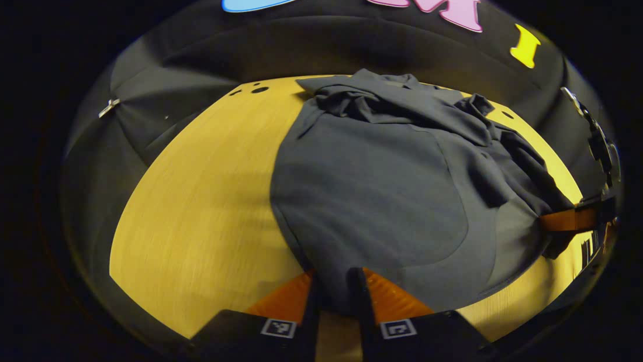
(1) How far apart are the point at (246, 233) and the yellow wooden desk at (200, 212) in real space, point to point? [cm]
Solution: Around 7.9 centimeters.
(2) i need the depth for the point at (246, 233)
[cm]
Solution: Around 16.8 centimeters.
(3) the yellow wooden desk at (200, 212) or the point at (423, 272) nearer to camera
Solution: The point at (423, 272) is closest.
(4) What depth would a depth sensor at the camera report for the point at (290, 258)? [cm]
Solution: 14.7 centimeters or so.
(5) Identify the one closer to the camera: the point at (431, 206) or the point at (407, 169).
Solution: The closer one is the point at (431, 206).
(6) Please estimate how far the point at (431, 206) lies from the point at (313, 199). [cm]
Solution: Around 12.1 centimeters, point to point.
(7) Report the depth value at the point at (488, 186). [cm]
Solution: 15.8 centimeters from the camera.
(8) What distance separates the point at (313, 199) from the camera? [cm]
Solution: Maybe 18.3 centimeters.
